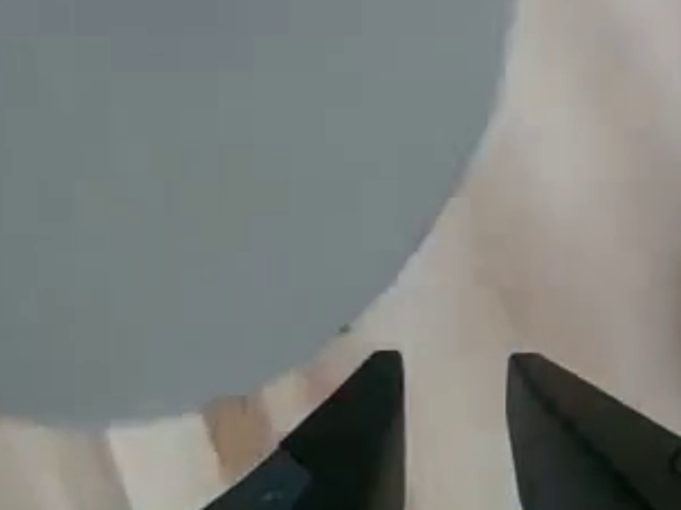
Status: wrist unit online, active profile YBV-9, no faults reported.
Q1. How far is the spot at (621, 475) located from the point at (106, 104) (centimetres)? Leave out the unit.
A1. 29

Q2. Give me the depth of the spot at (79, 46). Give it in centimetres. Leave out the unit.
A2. 32

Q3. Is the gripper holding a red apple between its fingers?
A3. No, there is nothing between the gripper's fingers.

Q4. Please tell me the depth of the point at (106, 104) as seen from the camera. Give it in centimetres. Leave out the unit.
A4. 32

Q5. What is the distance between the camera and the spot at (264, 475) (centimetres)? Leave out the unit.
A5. 7

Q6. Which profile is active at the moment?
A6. The active profile is YBV-9.

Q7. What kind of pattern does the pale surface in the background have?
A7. Blurry beige and brown streaks

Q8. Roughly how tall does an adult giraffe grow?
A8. An adult giraffe usually grows to about 4.5 to 5.5 metres tall.

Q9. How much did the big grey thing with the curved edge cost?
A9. I can't tell its price from a photo.

